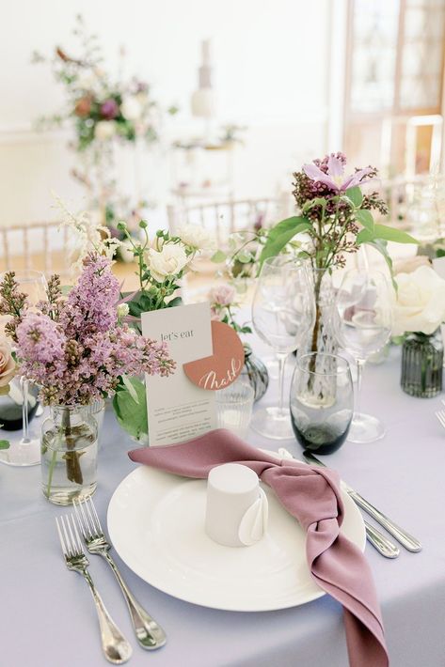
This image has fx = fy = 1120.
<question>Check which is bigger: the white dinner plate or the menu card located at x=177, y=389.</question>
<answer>white dinner plate</answer>
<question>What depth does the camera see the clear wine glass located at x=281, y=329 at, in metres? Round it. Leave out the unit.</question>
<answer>1.5</answer>
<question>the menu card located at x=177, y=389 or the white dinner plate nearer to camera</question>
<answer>white dinner plate</answer>
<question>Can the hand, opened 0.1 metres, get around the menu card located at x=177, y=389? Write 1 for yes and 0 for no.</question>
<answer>1</answer>
